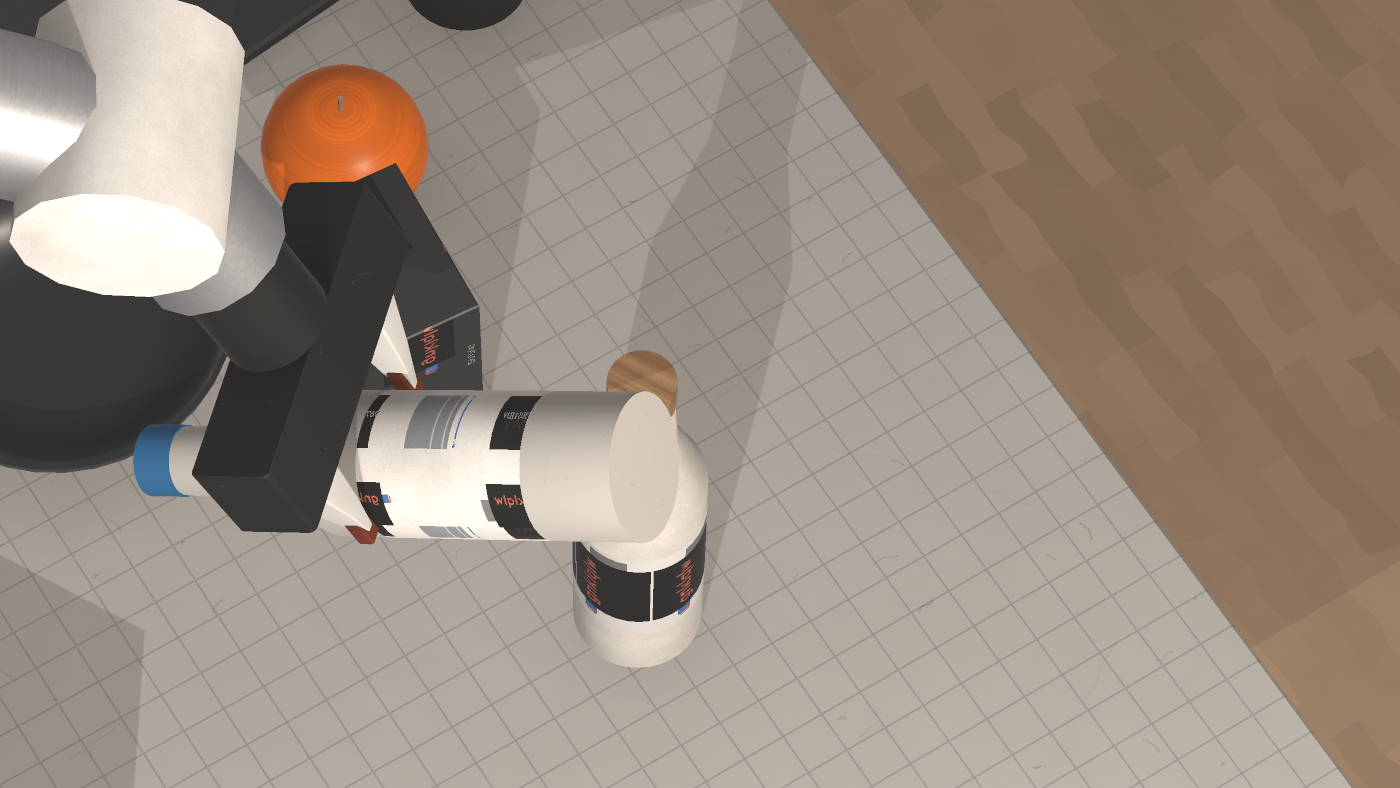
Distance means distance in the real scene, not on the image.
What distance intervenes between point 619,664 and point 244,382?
0.41m

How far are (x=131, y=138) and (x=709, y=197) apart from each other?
0.64 metres

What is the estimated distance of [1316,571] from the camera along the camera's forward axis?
3.06 meters

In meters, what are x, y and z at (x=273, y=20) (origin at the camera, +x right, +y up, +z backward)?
(-0.209, 0.183, -2.471)

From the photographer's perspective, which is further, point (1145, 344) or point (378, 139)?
point (1145, 344)

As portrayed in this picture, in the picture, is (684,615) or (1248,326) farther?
(1248,326)

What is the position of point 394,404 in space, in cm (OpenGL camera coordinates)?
(-12.3, -0.4, -202.9)

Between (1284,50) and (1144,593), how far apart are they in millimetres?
940

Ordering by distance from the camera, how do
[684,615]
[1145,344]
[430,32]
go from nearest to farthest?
[684,615], [430,32], [1145,344]

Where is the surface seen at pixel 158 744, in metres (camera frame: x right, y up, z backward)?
(-0.247, -0.160, -2.307)

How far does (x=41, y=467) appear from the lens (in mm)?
2324

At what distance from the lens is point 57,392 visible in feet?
7.82

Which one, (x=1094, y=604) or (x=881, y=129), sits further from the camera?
(x=881, y=129)

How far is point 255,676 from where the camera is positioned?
2.32 m

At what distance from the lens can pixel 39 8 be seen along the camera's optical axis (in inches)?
97.32

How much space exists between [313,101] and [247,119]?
0.284 feet

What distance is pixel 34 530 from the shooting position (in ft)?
7.73

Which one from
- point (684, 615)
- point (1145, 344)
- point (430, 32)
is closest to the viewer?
point (684, 615)

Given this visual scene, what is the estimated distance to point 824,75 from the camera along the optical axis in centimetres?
247.6

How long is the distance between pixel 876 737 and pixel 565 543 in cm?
17.3

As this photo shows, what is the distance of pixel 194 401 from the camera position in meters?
2.34

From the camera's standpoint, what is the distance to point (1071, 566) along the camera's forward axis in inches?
92.79

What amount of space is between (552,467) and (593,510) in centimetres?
2.3
